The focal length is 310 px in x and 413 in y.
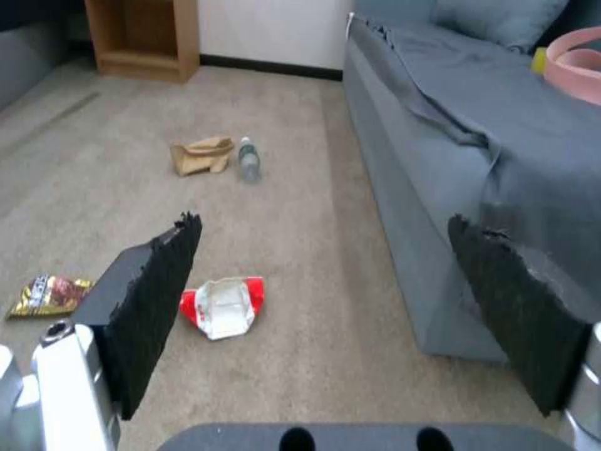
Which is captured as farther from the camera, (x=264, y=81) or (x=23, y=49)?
(x=264, y=81)

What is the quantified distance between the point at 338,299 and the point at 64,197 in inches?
28.06

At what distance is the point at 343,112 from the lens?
4.644ft

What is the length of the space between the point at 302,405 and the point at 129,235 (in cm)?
49.5

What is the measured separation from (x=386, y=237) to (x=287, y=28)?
1269 mm

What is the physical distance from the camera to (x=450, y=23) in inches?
50.03

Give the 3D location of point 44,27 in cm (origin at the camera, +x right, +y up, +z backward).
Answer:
(-109.2, 64.2, -130.1)

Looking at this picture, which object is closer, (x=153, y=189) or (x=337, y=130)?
(x=153, y=189)

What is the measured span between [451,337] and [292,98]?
1.177 meters

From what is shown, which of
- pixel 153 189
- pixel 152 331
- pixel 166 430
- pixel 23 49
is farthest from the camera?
pixel 23 49

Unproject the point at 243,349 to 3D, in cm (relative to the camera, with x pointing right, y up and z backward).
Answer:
(-9.8, -15.7, -52.4)

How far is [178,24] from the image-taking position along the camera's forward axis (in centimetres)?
139.2

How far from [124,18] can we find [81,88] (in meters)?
0.483

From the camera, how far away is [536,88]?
2.043ft

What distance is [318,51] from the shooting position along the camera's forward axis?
1.727 metres

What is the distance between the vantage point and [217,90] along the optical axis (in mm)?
1464

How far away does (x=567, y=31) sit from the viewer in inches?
36.70

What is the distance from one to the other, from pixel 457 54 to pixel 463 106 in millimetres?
371

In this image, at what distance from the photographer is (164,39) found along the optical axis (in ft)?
5.377

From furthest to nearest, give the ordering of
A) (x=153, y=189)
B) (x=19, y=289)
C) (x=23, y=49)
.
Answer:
(x=23, y=49) → (x=153, y=189) → (x=19, y=289)

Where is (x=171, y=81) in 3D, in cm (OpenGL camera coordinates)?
(-62.7, 53.4, -148.5)

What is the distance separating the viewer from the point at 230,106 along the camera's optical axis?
1335 millimetres

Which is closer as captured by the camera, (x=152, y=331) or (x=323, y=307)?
(x=152, y=331)
